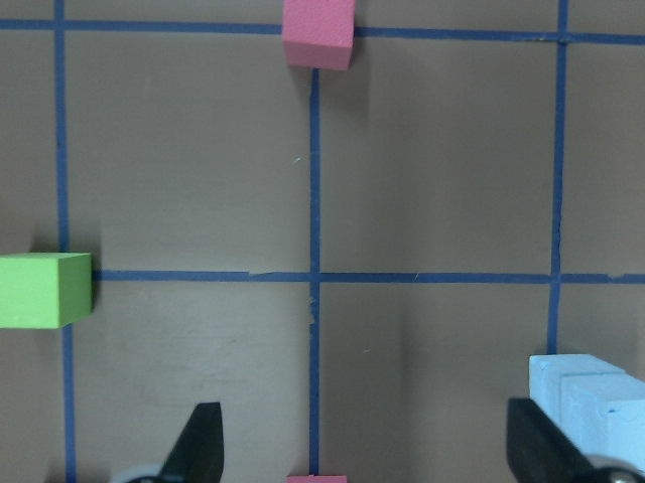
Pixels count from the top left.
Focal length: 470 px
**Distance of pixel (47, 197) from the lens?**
approximately 0.453 metres

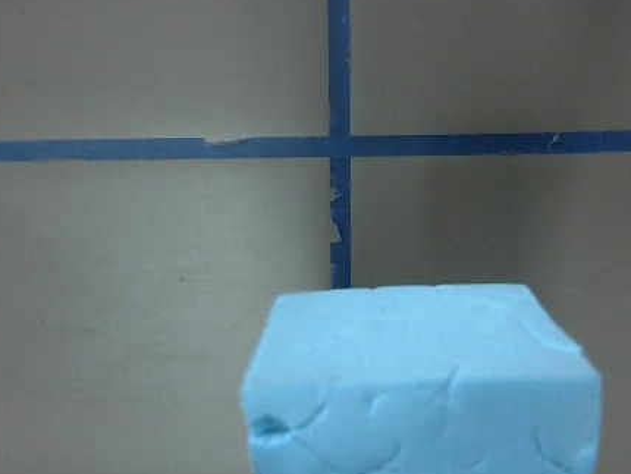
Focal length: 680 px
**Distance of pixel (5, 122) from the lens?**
approximately 0.331 metres

